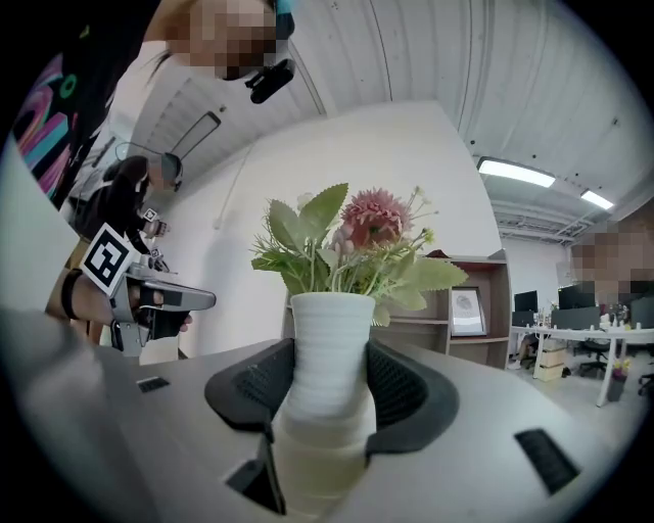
- Does the point at <328, 343> lie farther from the camera than the spot at <278, 231>? Return a boolean.
- false
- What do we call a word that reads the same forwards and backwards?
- It is called a palindrome.
- Camera-to-spot at <327, 345> range? Reply in plain English.
- Depth: 8 centimetres.
- Say how far the spot at <296, 228> is from the spot at <327, 345>. Reply in plain English.
- About 8 centimetres, straight-line.
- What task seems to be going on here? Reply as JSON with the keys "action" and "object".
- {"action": "grasping", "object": "white vase with flowers"}
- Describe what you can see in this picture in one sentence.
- A ribbed white vase holding a pink flower and green leaves stands between black gripper fingers, with people, a shelf and office desks in the background.
